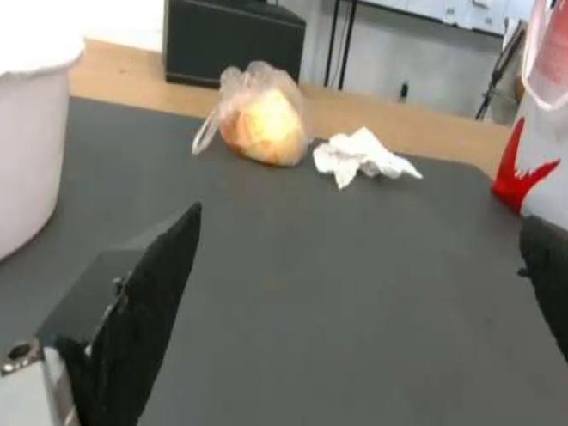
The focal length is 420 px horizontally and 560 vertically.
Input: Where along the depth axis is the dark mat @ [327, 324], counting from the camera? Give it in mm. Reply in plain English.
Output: The distance between the lens and the dark mat @ [327, 324] is 276 mm.
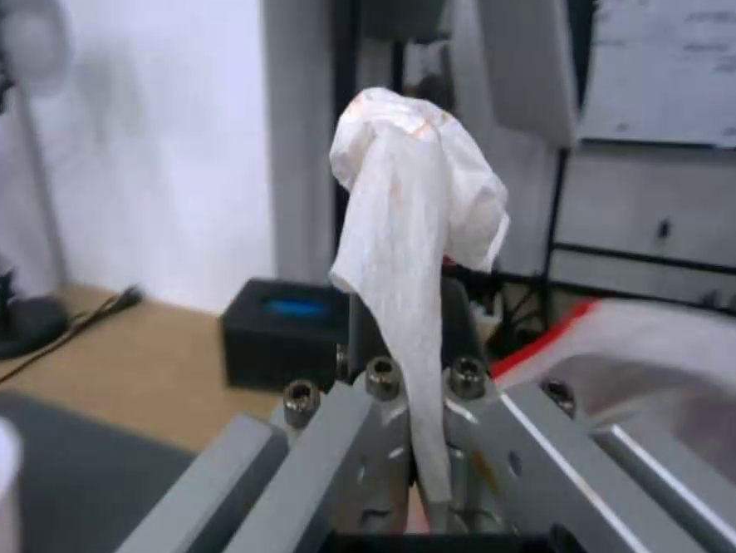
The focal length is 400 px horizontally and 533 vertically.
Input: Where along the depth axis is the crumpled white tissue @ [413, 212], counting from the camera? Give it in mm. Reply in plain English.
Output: The distance between the lens and the crumpled white tissue @ [413, 212] is 115 mm.
